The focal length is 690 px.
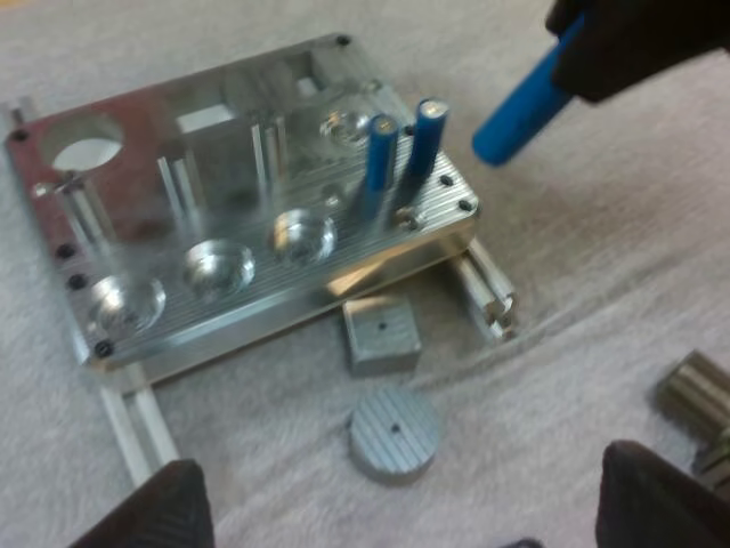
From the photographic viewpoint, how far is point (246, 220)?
0.411 meters

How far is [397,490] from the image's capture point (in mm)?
391

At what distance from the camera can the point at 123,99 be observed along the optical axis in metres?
0.453

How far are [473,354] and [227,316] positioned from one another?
0.513ft

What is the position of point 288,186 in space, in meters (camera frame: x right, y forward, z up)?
(-0.056, 0.425, 0.061)

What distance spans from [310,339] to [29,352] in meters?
0.167

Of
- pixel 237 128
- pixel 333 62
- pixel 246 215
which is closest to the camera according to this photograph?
pixel 246 215

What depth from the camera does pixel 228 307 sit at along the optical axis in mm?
381

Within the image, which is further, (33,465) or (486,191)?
(486,191)

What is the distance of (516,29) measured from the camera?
60.6 cm

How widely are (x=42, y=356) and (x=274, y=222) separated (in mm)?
160

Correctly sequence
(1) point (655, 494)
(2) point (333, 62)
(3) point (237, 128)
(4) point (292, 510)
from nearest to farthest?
(1) point (655, 494)
(4) point (292, 510)
(3) point (237, 128)
(2) point (333, 62)

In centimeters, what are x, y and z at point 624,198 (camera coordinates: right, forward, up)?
(18.1, 51.5, 6.6)

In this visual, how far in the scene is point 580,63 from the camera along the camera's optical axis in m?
0.206

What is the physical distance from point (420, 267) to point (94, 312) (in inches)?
7.56

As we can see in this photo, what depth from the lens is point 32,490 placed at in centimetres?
37.7

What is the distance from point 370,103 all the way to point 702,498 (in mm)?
419

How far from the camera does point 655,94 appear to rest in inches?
22.68

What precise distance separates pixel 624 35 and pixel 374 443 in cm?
25.0

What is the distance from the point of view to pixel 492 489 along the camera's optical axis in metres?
0.396

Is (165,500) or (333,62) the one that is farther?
(333,62)

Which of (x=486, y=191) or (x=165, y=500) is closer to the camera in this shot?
(x=165, y=500)

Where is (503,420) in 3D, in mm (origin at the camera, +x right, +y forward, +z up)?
(74, 418, -80)
